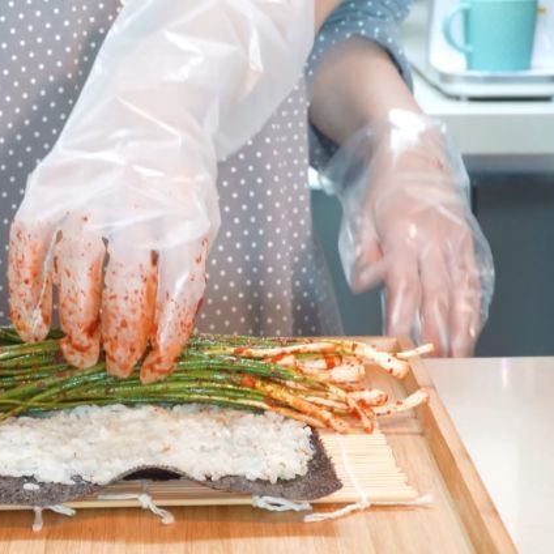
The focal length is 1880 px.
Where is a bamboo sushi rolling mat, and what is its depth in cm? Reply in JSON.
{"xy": [162, 493], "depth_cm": 89.7}
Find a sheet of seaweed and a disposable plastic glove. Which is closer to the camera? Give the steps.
Sheet of seaweed: at (63, 494), depth ≈ 88.4 cm
Disposable plastic glove: at (413, 230), depth ≈ 113.2 cm
Compare the depths: 88.4 < 113.2
Closer to the camera: sheet of seaweed
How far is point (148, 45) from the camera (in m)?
0.988
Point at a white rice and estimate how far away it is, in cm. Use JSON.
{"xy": [137, 444], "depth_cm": 93.0}
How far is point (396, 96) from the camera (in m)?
1.204
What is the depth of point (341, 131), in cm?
123.7
